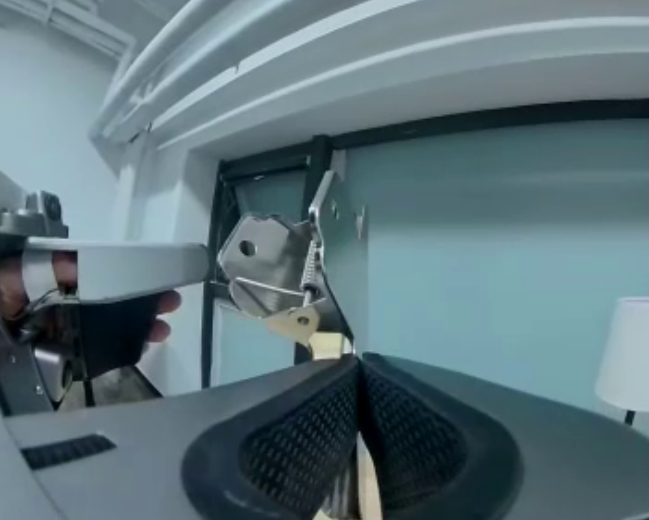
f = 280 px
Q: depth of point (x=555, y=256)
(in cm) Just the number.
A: 81.5
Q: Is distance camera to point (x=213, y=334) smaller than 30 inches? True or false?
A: false
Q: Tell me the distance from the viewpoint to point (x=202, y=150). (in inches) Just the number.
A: 67.7
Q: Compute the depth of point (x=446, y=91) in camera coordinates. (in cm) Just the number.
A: 82.3
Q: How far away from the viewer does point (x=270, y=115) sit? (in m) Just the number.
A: 1.235
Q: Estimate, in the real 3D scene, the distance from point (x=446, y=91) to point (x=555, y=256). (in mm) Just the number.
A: 729
